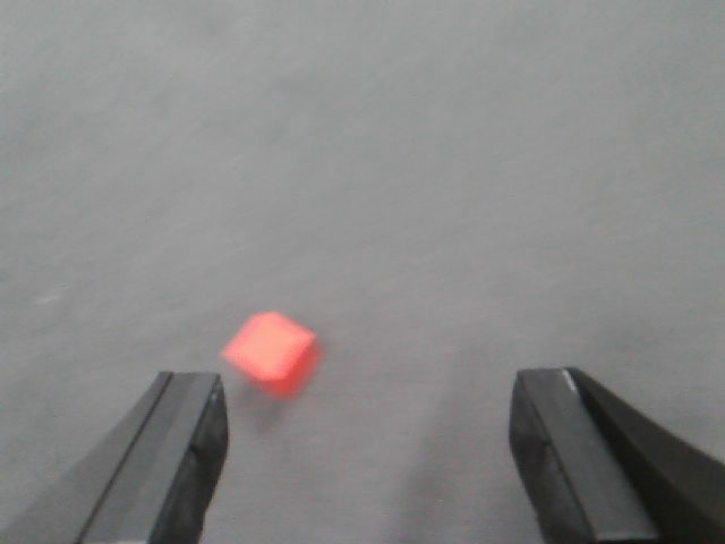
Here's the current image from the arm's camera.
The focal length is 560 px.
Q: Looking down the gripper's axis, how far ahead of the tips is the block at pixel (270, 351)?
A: 19.6 cm along the approach axis.
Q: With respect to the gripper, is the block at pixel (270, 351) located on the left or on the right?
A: Confirmed: left.
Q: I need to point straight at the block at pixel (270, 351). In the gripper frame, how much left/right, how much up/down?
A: It's 5.4 cm to the left and 10.8 cm down.
